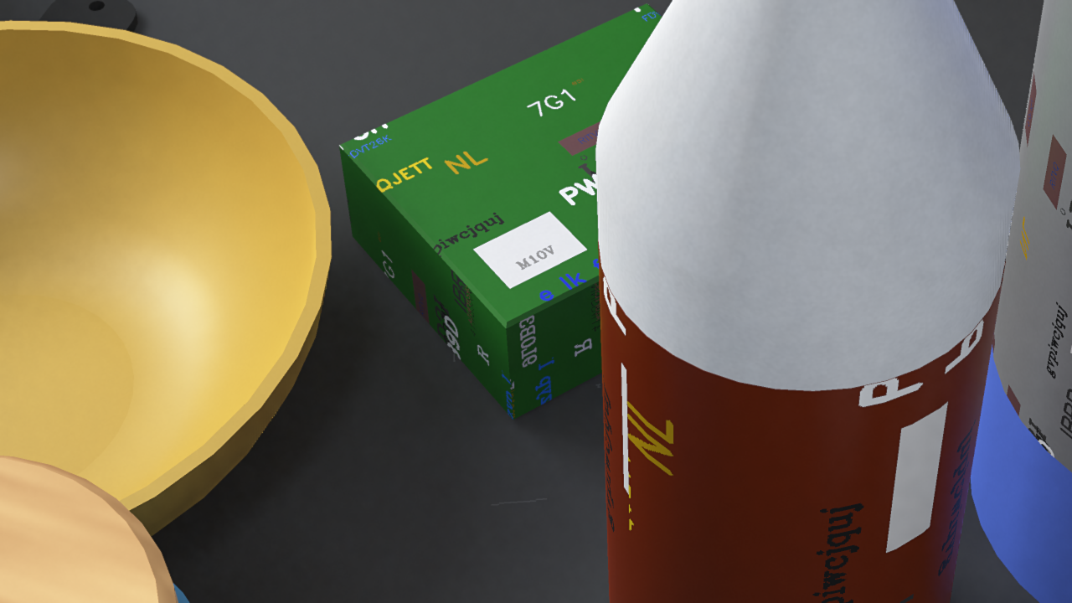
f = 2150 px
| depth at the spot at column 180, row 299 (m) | 0.463 |
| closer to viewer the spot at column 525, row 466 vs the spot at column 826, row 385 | spot at column 826, row 385 |
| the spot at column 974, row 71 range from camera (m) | 0.290 |
